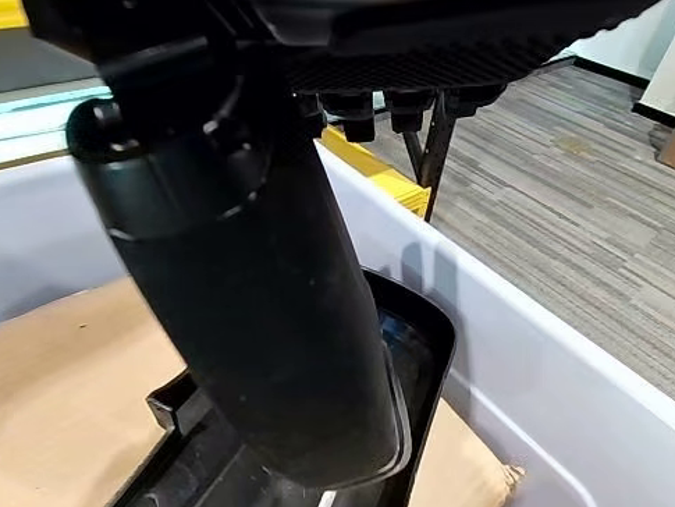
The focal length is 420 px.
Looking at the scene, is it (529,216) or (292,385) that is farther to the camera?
(529,216)

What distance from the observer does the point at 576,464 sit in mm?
230

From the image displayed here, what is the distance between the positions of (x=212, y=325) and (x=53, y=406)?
0.307 m

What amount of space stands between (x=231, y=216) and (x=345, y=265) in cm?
2.1

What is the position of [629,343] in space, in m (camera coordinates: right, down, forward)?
(0.653, 0.201, 0.895)

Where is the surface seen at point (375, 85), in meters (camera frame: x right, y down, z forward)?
(0.006, -0.026, 0.064)

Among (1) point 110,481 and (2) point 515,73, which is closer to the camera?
(2) point 515,73

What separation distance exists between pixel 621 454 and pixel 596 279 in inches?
38.49

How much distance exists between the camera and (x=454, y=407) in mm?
295

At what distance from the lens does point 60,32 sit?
48 mm

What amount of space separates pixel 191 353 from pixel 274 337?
0.53 inches

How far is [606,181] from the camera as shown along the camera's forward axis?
1414 millimetres

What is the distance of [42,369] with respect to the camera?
318 millimetres

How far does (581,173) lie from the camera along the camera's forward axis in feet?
4.744

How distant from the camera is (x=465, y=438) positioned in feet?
0.922

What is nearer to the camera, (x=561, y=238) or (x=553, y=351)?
(x=553, y=351)

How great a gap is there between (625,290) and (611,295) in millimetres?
51

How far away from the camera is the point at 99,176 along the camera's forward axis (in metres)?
0.051

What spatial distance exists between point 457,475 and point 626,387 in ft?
0.383

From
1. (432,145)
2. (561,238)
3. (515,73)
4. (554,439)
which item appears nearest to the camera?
(515,73)

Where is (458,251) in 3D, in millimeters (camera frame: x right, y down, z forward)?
(86, -2, 290)

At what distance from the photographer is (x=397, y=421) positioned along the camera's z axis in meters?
0.094

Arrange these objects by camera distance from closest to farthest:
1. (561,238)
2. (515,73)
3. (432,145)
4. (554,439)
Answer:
1. (515,73)
2. (554,439)
3. (432,145)
4. (561,238)
